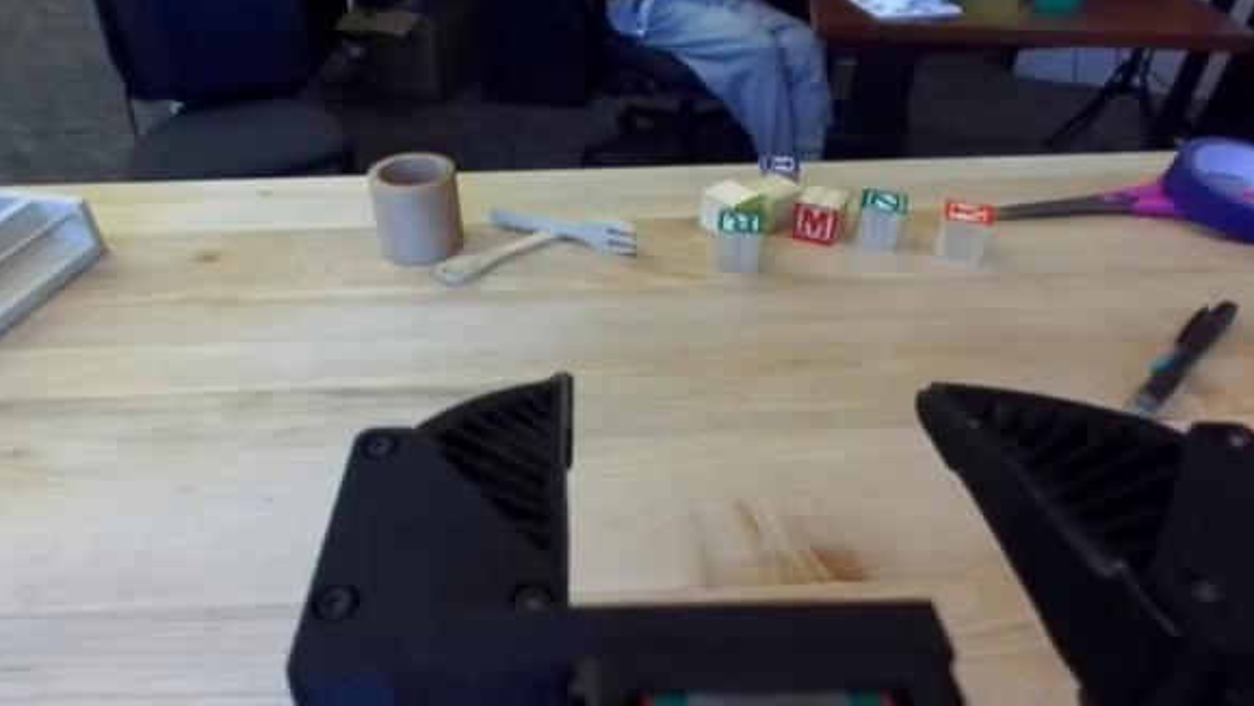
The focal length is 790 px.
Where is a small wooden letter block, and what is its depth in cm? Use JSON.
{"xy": [967, 219], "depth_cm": 51.0}
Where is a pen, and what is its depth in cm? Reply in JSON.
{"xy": [1203, 330], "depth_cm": 44.6}
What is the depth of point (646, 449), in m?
0.39
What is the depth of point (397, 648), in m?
0.10
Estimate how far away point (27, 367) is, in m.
0.46
